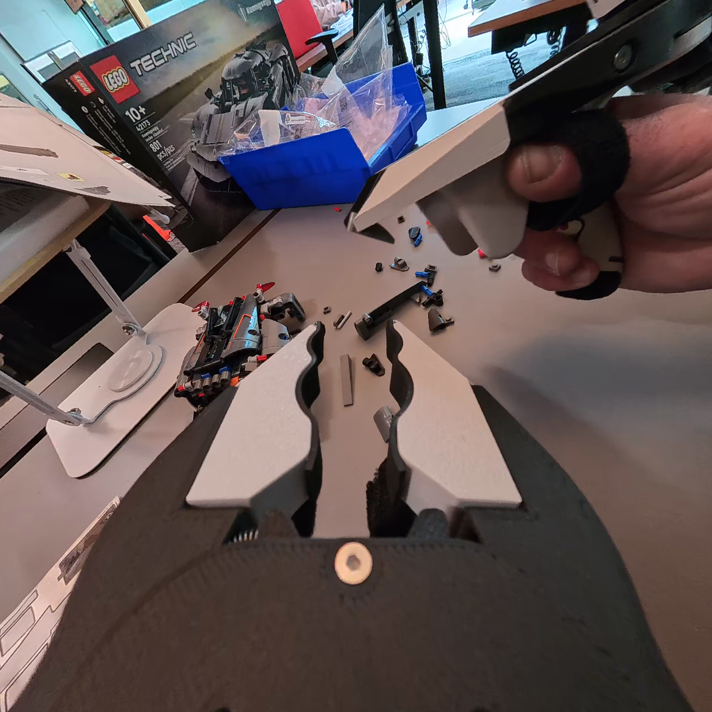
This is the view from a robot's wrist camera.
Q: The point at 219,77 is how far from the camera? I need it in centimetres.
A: 49.4 cm
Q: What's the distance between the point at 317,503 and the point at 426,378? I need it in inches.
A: 6.3 in
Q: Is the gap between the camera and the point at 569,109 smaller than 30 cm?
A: yes
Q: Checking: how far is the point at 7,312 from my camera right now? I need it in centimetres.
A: 77.6 cm
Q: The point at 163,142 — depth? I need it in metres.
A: 0.454 m
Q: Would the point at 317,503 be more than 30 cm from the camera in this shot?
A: no
